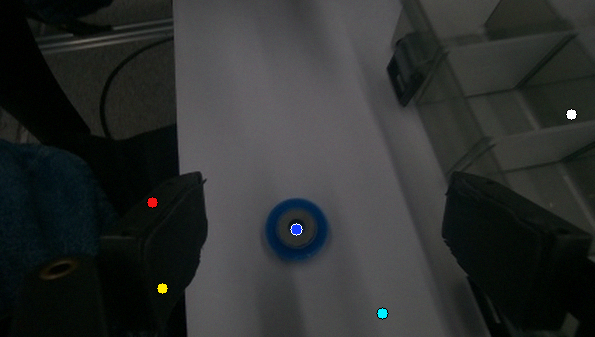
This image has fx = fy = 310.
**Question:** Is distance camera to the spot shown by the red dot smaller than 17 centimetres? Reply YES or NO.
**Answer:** YES

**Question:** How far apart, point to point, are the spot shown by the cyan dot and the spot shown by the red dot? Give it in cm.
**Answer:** 11

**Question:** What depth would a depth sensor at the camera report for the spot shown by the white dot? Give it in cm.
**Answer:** 15

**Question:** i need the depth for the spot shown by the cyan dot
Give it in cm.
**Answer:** 13

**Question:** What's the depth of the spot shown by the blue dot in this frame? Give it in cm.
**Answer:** 14

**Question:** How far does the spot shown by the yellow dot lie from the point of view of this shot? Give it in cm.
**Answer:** 6

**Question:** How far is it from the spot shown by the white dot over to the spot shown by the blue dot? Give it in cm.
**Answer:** 14

